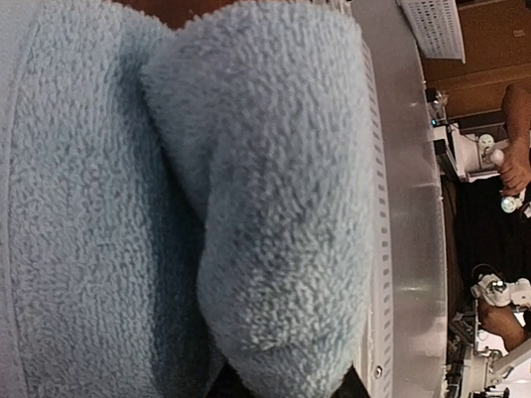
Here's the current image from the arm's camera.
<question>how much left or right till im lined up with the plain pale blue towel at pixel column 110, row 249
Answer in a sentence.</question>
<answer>The horizontal offset in the image from the tool tip to the plain pale blue towel is 3.8 centimetres to the left.</answer>
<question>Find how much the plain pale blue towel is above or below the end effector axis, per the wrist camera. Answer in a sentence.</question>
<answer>For the arm to point straight at the plain pale blue towel, its up/down shift in the gripper's own frame is 4.8 centimetres up.</answer>
